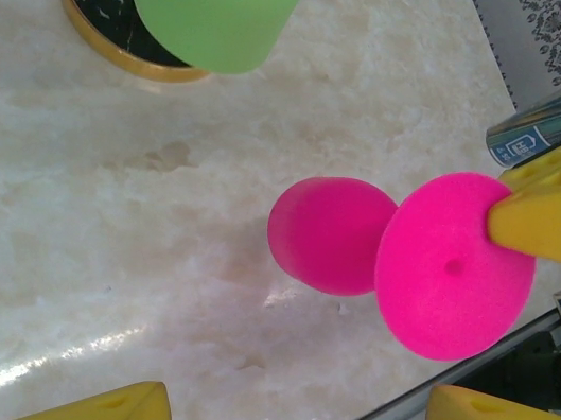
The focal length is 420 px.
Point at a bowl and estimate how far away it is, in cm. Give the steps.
Pixel: (328, 237)
Opposite edges: (311, 286), (342, 178)
Apparent size = √((342 − 311)² + (286 − 178)²) = 112 px
Actual size ≈ 6.8 cm
Depth = focal length × actual size / apparent size = 420 × 6.8 / 112 = 25.5 cm
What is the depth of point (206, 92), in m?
0.400
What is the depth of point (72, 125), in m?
0.332
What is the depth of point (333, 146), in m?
0.463
